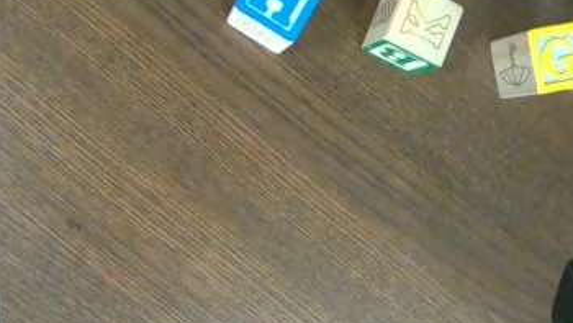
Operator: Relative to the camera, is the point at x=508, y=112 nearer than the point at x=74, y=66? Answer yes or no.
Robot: No
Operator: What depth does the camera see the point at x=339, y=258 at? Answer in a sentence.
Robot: Its depth is about 263 millimeters.
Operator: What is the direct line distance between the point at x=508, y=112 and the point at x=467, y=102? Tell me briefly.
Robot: Roughly 24 millimeters in a straight line.
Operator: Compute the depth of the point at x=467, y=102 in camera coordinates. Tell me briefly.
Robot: 275 millimeters or so.
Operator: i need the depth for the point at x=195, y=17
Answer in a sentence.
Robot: I'd estimate 243 millimeters.
